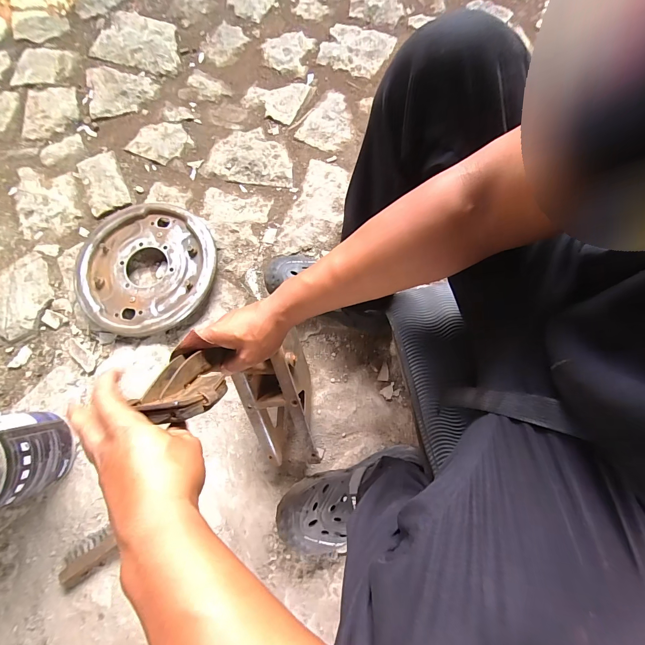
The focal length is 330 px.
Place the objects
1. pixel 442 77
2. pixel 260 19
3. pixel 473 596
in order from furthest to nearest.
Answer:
pixel 260 19 → pixel 442 77 → pixel 473 596

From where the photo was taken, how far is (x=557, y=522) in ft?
0.731

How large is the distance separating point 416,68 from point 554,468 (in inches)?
13.73

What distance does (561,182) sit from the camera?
226 millimetres

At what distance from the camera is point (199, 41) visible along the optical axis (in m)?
0.900

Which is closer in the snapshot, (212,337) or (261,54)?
(212,337)

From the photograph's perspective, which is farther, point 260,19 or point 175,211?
point 260,19

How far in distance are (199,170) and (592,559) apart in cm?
92.5

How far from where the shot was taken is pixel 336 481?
1.784ft

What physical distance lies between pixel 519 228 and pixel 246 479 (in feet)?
1.972

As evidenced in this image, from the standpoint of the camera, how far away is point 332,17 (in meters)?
0.898

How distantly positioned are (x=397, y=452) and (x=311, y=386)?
0.200 m

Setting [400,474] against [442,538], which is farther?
[400,474]

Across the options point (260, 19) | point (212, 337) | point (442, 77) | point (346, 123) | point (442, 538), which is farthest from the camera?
point (260, 19)

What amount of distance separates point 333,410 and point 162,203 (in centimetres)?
62.0

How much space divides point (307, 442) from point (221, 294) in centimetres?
37.2

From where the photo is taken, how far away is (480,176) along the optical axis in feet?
0.831

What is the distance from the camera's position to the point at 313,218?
0.737 m

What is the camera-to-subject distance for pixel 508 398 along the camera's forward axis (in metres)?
0.299

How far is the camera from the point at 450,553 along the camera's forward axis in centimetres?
21.4

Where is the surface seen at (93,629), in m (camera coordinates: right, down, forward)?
(-0.384, 0.515, 0.547)

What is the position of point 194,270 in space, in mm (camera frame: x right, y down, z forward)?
(-275, -112, 700)

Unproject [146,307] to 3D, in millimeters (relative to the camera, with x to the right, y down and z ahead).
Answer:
(-367, -31, 682)
